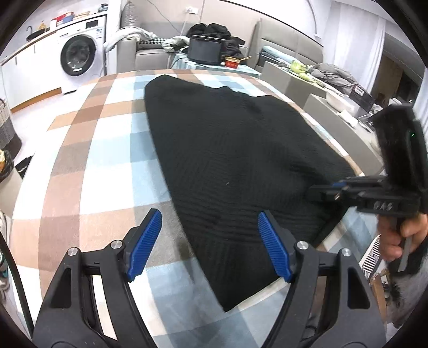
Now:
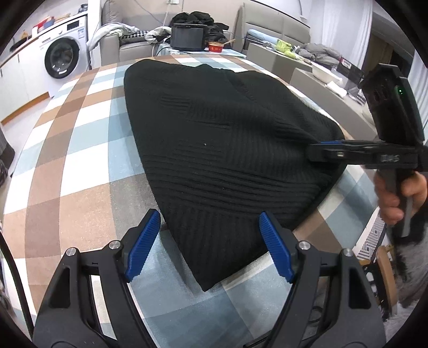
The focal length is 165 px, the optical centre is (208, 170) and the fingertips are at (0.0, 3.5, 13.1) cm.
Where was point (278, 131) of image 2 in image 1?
[290, 163]
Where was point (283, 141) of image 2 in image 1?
[294, 173]
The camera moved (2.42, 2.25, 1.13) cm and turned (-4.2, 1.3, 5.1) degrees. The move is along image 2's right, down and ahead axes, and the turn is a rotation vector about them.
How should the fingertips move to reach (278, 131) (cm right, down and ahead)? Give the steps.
Match in image 1: (290, 163)
Lens distortion: too large to triangulate
Depth by eye ≈ 19.6 cm
Right of the camera ≈ 9.0 cm
Down from the camera ≈ -5.0 cm
From the fingertips = (right, down, depth) − fingertips = (9.0, -5.0, 19.6) − (0.0, 3.5, 13.1) = (9.0, -8.5, 6.5) cm
If I closed now, would that point be between the fingertips? no
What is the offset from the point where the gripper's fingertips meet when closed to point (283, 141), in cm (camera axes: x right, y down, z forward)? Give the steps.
Match in image 1: (294, 173)
Lens distortion: too large to triangulate
Depth by eye ≈ 19.7 cm
Right of the camera ≈ 9.7 cm
Down from the camera ≈ -3.8 cm
From the fingertips = (right, down, depth) − fingertips = (9.7, -3.8, 19.7) − (0.0, 3.5, 13.1) = (9.7, -7.3, 6.6) cm
If I closed now, would that point be between the fingertips? no
